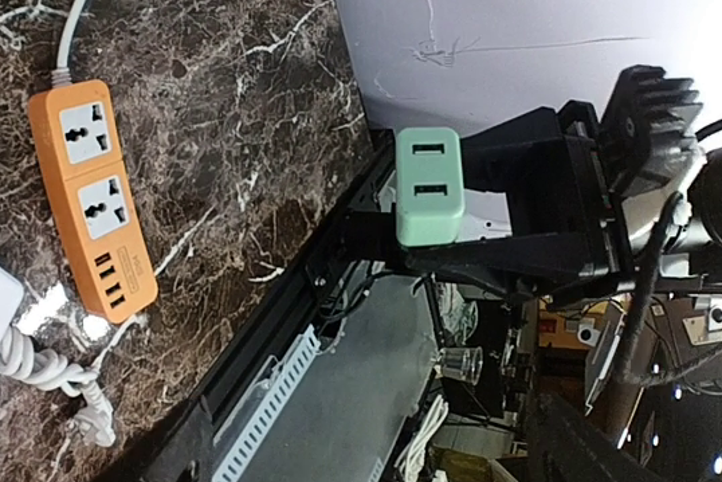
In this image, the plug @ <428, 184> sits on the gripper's right.
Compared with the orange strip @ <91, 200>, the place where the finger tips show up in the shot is lower.
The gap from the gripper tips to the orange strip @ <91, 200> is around 24.2 centimetres.
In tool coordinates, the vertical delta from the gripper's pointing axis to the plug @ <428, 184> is 1.4 centimetres up.
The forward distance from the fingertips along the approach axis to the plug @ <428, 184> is 9.9 centimetres.
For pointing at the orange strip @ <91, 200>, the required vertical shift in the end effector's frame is down.
